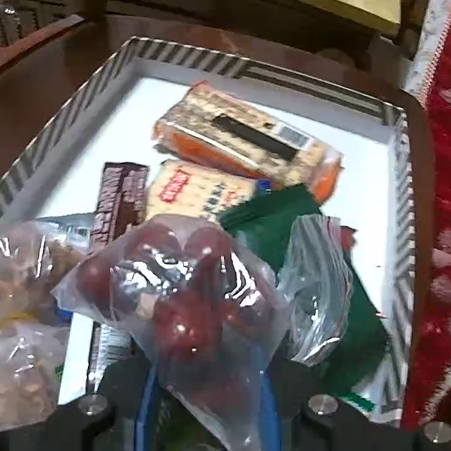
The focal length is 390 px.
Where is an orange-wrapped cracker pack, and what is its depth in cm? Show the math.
Pixel: (212, 128)
Endpoints: (170, 108), (332, 190)
Span in the image = sqrt((332 - 170)^2 + (190 - 108)^2) = 182 px
Physical span: about 12.1 cm
Depth = focal length * physical span / span in the image = 390 * 12.1 / 182 = 25.9 cm
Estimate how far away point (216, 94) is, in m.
0.264
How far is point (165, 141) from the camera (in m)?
0.249
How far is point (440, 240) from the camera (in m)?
0.264
